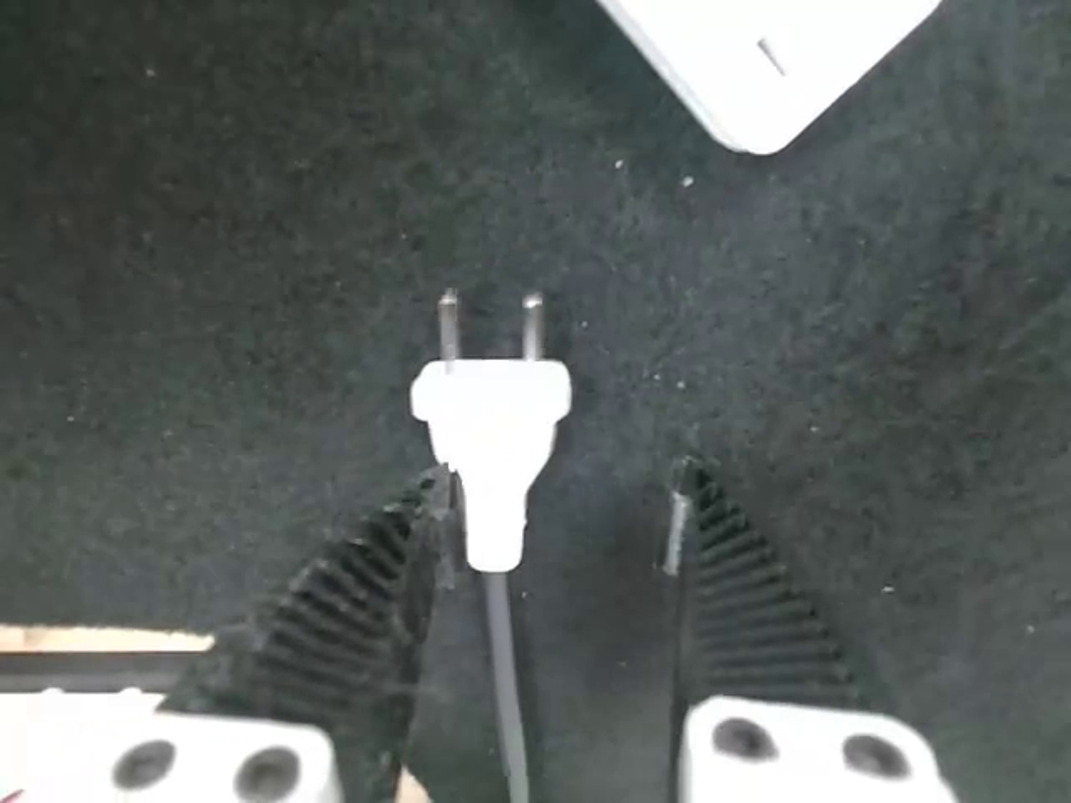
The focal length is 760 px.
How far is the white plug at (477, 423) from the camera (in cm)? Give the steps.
Physical size: about 2.4 cm
Endpoints: (412, 402), (552, 447)
Apparent size = sqrt((552 - 412)^2 + (447 - 402)^2) = 147 px
Depth = focal length * physical size / apparent size = 760 * 2.4 / 147 = 12.4 cm
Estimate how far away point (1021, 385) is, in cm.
13.1
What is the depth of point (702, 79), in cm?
9.3
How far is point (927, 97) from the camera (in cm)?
11.3
